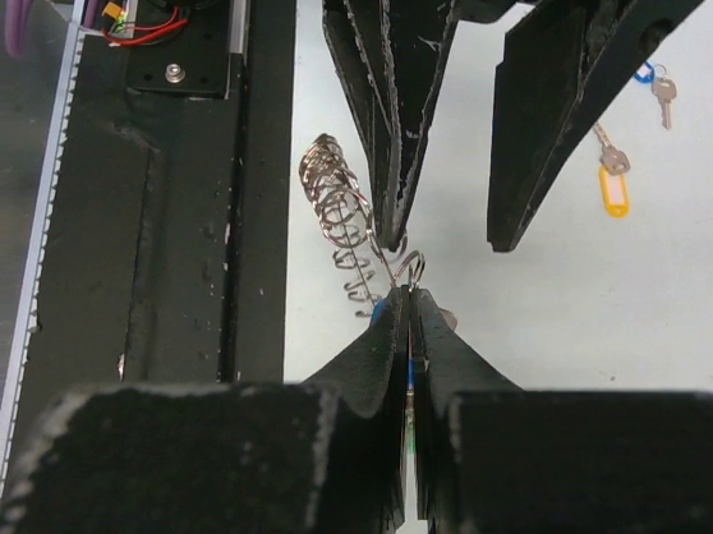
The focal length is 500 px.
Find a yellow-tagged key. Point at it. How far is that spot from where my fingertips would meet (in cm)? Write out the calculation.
Where the fingertips would meet: at (410, 297), depth: about 14.9 cm
Yellow-tagged key: at (615, 189), depth: about 42.8 cm
Forward = object depth - fingertip depth = 42.8 - 14.9 = 27.9 cm
Right of the fingertips: about 17.4 cm
Down from the fingertips: about -6.1 cm
Distance = sqrt(forward^2 + right^2 + down^2) = sqrt(27.9^2 + 17.4^2 + (-6.1)^2) = 33.4 cm
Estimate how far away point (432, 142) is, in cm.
41.1
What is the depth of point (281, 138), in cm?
39.3
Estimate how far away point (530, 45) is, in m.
0.150
